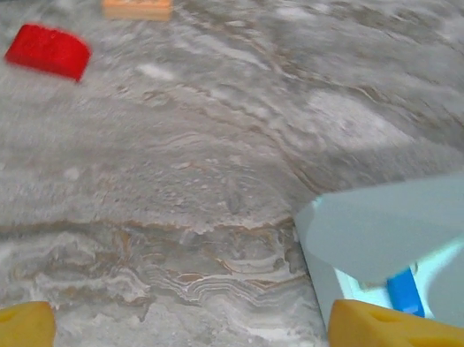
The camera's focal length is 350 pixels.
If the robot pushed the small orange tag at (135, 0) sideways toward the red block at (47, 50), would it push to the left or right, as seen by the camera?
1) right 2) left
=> 2)
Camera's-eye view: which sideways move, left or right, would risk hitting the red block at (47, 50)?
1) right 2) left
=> 2)
